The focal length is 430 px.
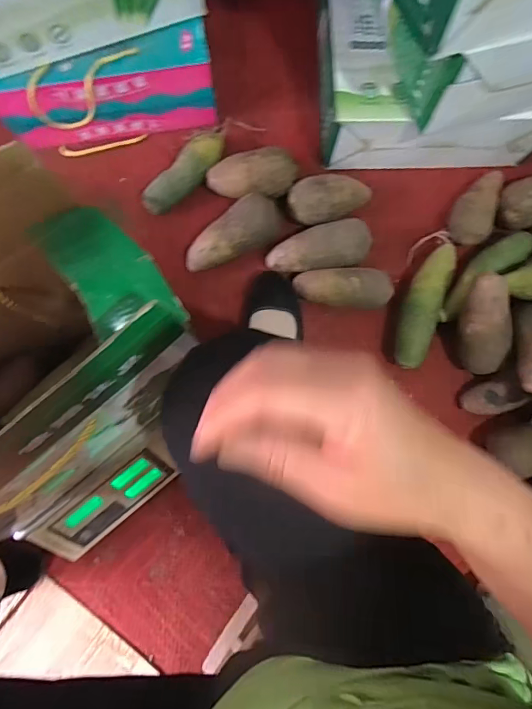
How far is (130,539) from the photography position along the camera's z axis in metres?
0.676

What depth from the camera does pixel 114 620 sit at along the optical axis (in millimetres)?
666

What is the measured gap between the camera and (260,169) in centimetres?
69.9

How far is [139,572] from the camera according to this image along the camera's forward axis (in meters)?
0.674

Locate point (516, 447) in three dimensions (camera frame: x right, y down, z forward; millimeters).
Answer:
(370, 138, 633)

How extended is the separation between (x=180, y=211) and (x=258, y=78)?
0.277 m

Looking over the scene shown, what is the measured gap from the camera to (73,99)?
25.69 inches

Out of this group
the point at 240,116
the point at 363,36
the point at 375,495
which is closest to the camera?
the point at 375,495

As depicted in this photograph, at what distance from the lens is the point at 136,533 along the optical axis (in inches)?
26.57

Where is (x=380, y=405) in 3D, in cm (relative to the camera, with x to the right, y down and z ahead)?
(4.7, 2.1, 17.7)

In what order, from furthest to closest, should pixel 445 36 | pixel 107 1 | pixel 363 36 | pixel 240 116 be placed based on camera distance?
pixel 240 116, pixel 363 36, pixel 107 1, pixel 445 36

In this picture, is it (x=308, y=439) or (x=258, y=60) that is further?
(x=258, y=60)

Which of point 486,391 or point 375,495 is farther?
point 486,391

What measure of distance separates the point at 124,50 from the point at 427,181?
525 mm

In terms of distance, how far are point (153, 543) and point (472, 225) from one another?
2.352 feet

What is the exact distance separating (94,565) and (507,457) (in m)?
0.654

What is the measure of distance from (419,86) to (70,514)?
771mm

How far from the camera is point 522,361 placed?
0.627 meters

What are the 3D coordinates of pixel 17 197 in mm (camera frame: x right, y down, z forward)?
(-187, -118, 322)

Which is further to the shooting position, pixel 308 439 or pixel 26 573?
pixel 26 573

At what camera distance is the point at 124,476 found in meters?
0.632

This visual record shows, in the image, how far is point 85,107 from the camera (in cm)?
66.4

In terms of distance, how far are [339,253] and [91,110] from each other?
0.446 metres
